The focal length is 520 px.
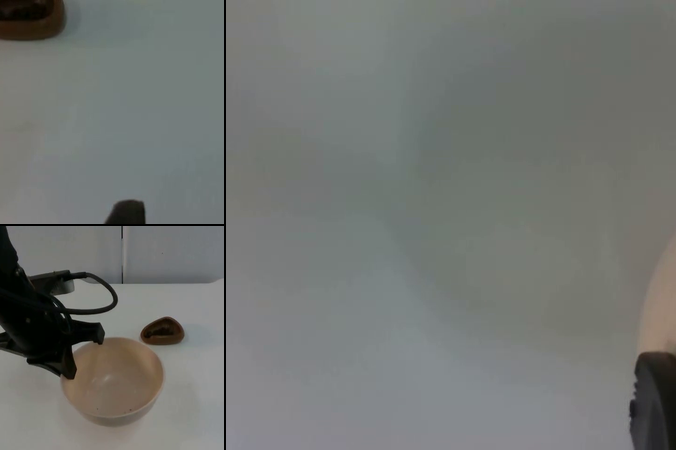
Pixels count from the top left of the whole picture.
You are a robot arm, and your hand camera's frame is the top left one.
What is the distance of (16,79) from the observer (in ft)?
1.768

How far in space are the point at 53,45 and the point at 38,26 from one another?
26mm

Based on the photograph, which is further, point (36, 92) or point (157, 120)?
point (36, 92)

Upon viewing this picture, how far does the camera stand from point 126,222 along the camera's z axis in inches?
4.09

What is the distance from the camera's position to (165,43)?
1.798 feet

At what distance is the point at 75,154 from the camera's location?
0.473 m

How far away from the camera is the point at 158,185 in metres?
0.441

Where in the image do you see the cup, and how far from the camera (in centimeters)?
(20, 10), 57.8 centimeters

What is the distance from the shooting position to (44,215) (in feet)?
1.438

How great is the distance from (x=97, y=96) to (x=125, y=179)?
9.9cm

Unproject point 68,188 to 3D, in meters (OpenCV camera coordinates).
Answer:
(-0.036, 0.064, 0.451)

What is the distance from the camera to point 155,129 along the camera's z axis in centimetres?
47.8

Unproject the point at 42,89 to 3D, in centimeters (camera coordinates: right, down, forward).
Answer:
(-6.8, -2.3, 52.7)

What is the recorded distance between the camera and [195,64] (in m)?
0.524

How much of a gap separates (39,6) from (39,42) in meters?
0.040

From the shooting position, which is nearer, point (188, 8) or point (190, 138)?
point (190, 138)

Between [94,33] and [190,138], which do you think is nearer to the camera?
[190,138]

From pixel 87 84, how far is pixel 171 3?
0.479 feet
